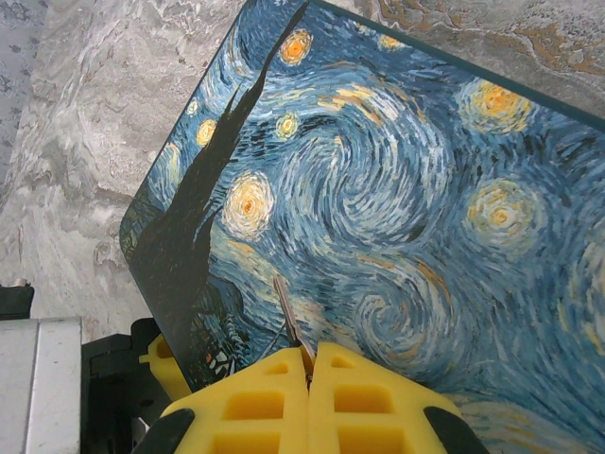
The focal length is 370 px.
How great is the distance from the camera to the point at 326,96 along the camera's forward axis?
11.2cm

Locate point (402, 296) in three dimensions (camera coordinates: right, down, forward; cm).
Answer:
(2.3, 1.6, 8.8)

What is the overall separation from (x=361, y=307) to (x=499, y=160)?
0.154ft

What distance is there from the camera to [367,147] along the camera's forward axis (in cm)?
10.0

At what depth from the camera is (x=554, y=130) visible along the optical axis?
0.075m

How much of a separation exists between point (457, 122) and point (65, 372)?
10.8 centimetres

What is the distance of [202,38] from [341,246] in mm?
260

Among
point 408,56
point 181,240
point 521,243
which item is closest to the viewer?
point 521,243

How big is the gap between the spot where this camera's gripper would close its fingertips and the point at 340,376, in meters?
0.020

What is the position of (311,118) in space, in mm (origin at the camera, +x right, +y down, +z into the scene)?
(2, -33, 114)

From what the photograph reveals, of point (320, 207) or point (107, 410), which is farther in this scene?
point (107, 410)

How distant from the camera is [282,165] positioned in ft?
0.387

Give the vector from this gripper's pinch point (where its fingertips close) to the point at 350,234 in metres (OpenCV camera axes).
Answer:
(0.011, -0.034, 0.006)

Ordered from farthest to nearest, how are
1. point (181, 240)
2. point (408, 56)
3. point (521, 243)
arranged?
point (181, 240), point (408, 56), point (521, 243)

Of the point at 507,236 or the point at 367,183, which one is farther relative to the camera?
the point at 367,183

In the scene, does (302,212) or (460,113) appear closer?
(460,113)

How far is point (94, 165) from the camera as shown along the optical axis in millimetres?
360

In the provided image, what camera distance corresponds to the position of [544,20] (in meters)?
0.150

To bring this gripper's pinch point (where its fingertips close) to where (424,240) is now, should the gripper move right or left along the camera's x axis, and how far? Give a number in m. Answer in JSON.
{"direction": "right", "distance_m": 0.027}

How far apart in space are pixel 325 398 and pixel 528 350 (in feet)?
0.135

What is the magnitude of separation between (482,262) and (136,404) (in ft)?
0.480

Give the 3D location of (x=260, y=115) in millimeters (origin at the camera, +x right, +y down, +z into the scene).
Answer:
(-15, -38, 127)

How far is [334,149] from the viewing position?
0.107m

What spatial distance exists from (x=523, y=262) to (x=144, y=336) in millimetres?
144

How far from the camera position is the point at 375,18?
0.198 metres

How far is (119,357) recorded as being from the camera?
14.5 centimetres

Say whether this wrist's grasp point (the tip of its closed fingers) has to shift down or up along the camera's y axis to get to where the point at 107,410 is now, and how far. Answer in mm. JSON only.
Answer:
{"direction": "down", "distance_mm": 35}
